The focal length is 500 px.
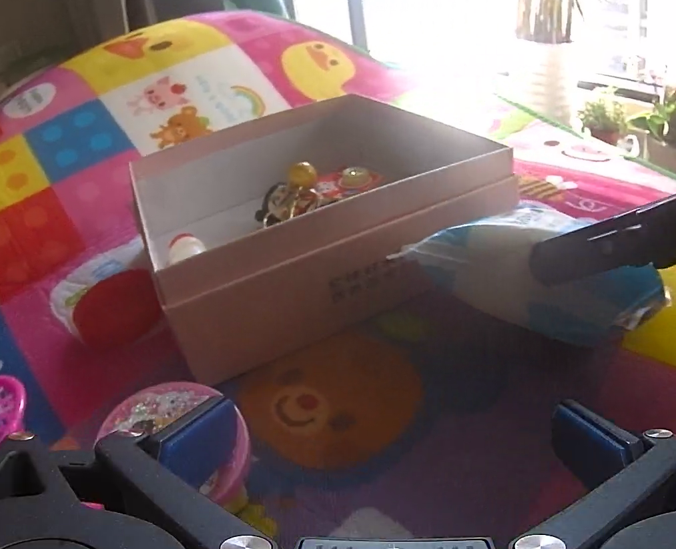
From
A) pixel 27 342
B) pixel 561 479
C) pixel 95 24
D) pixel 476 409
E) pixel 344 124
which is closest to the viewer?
pixel 561 479

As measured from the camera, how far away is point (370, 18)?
265.3cm

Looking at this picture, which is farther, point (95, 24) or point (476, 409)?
point (95, 24)

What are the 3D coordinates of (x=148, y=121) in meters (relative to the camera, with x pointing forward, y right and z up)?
(0.498, -0.208, 0.164)

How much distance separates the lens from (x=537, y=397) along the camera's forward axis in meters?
0.196

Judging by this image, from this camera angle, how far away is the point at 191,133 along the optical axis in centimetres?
51.1

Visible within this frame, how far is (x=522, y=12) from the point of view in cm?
160.5

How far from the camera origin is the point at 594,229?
16.6cm

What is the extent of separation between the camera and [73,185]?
0.428m

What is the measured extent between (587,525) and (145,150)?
50.7 cm

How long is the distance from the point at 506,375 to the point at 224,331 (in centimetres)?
12.7

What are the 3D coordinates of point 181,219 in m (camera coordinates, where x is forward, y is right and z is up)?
(0.383, -0.125, 0.044)

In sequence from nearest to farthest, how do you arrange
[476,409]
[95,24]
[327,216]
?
[476,409] < [327,216] < [95,24]

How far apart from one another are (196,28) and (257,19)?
9.4 centimetres

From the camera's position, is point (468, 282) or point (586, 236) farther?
point (468, 282)

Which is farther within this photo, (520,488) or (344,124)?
(344,124)

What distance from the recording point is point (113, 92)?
1.656 ft

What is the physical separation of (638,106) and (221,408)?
6.266ft

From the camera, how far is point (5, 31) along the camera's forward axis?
0.980 meters

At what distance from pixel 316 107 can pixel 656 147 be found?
144.6cm

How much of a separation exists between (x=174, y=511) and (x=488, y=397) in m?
0.160

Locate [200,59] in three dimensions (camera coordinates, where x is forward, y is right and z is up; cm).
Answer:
(56.8, -17.6, 26.7)

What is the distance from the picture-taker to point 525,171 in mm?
382
